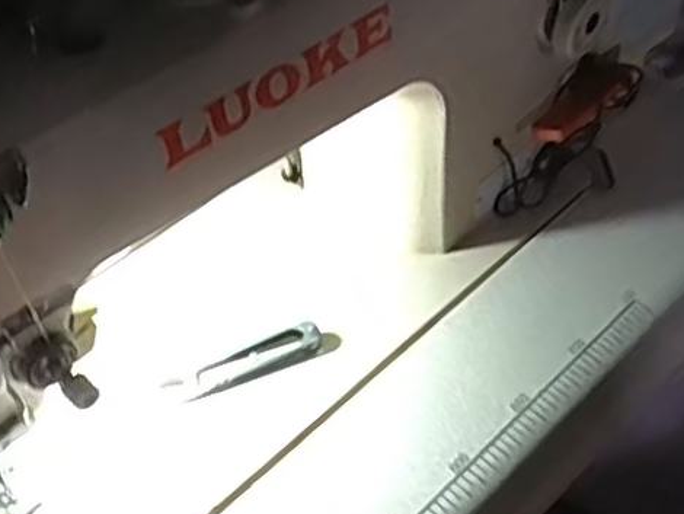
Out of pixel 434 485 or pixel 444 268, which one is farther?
pixel 444 268

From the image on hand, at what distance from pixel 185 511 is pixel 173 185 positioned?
17.9cm

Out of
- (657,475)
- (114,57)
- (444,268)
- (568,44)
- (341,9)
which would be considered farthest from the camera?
(657,475)

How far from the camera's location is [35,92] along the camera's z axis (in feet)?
1.100

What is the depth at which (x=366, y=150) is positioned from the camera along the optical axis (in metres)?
0.580

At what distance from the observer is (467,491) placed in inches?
18.21

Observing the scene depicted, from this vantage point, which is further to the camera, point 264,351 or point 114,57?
point 264,351

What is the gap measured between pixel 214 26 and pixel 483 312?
26.0cm

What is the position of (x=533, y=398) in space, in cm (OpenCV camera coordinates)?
(10.4, 7.7, 50.1)

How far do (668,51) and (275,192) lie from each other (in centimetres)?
35.1

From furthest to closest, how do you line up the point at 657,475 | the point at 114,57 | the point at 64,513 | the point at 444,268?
the point at 657,475
the point at 444,268
the point at 64,513
the point at 114,57

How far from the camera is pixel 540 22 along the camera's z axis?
51.3 cm

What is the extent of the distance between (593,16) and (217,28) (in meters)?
0.243

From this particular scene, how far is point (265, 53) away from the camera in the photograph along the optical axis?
37.9 cm

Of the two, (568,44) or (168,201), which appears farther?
(568,44)

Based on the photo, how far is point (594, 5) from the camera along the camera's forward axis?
50.7 cm

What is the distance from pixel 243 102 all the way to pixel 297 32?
40 millimetres

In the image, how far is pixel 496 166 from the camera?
56.5cm

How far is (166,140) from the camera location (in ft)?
1.185

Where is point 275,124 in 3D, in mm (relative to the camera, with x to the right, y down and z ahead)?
(-29, -57, 394)

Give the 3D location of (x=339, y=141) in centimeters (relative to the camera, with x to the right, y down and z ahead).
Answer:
(-0.2, -7.4, 59.1)

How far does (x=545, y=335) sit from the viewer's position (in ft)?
1.768

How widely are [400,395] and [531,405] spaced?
0.071 meters
